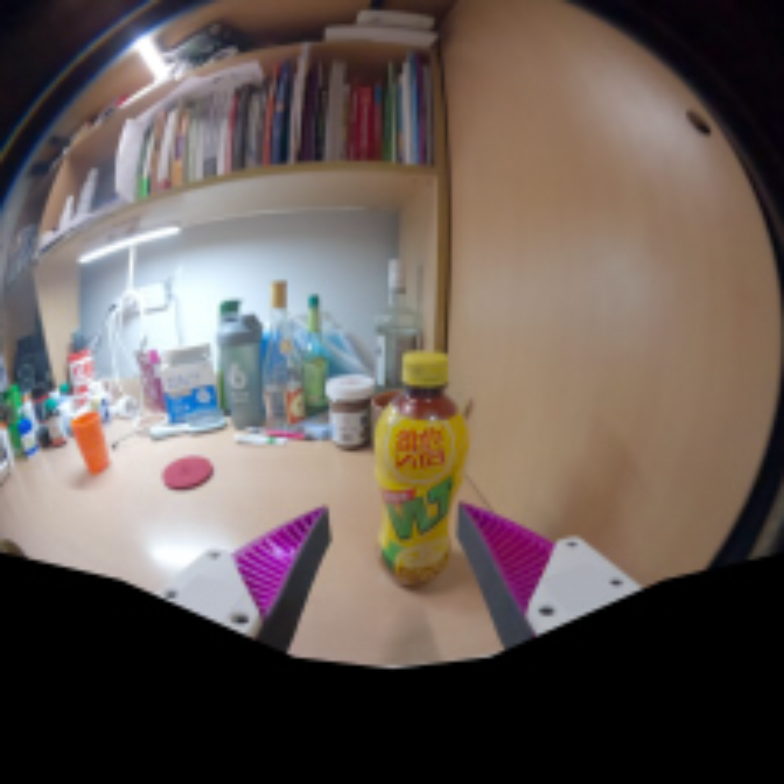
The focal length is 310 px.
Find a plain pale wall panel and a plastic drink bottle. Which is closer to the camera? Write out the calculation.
Plain pale wall panel: at (596, 246), depth ≈ 17.7 cm
Plastic drink bottle: at (421, 470), depth ≈ 19.8 cm
Compare the depths: 17.7 < 19.8
Closer to the camera: plain pale wall panel
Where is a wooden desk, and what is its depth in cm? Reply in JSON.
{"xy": [211, 526], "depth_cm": 28.8}
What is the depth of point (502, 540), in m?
0.107
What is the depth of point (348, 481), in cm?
41.3
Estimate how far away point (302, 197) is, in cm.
49.7
